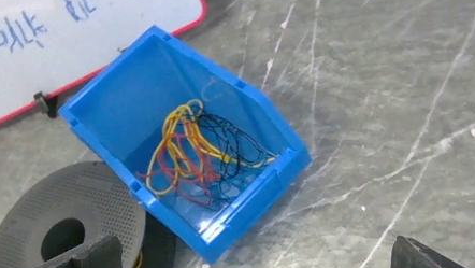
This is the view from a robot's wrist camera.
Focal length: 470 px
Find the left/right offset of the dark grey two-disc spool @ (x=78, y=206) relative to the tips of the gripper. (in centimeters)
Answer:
left 20.8 cm
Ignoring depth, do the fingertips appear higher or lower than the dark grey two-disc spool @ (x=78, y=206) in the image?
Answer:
lower
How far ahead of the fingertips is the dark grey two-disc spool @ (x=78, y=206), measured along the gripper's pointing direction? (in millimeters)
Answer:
234 mm
